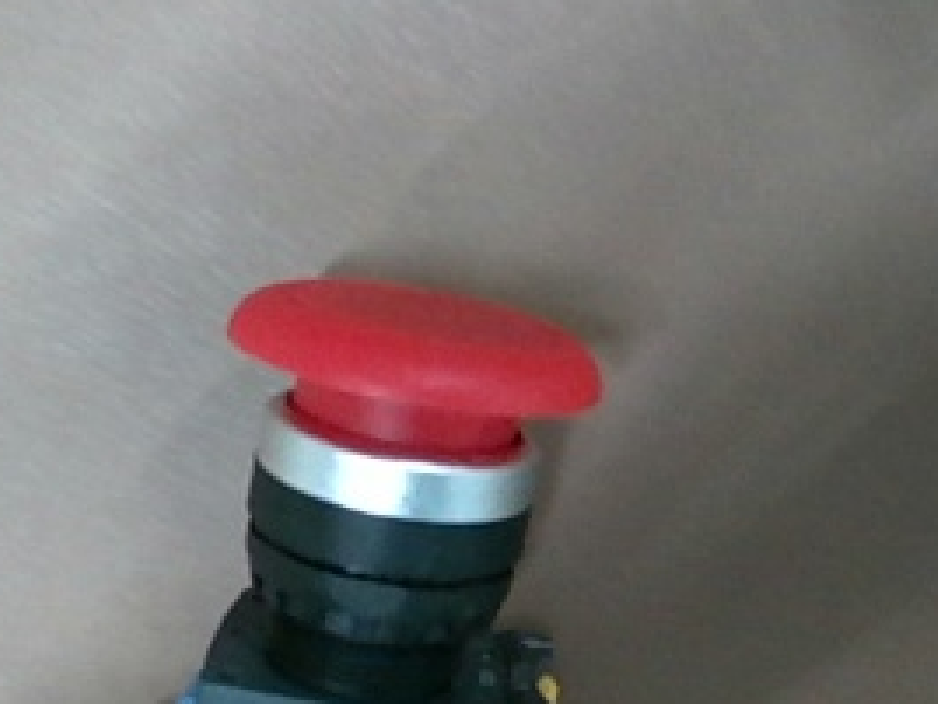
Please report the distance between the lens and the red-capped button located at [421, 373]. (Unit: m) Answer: 0.128
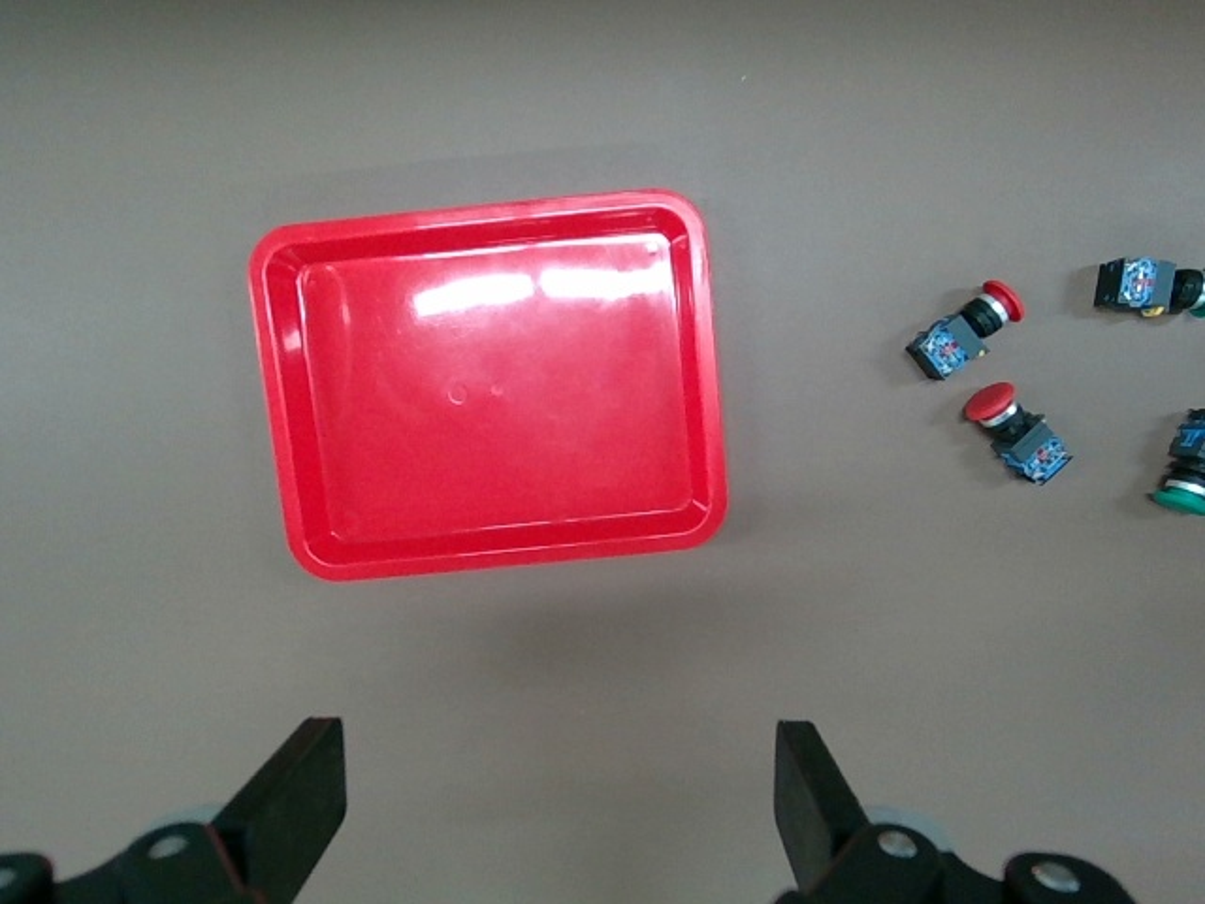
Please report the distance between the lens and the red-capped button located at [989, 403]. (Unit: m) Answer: 0.545
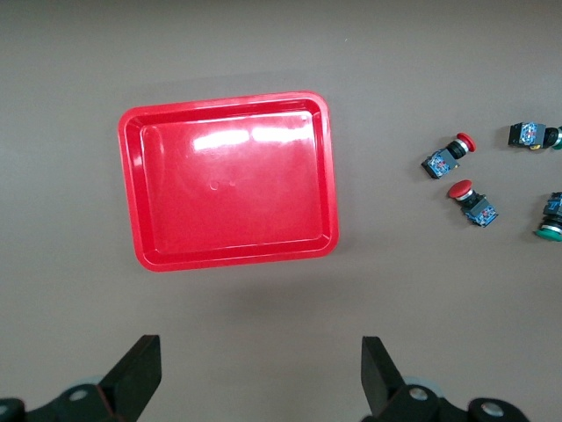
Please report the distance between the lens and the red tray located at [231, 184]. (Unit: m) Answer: 0.566
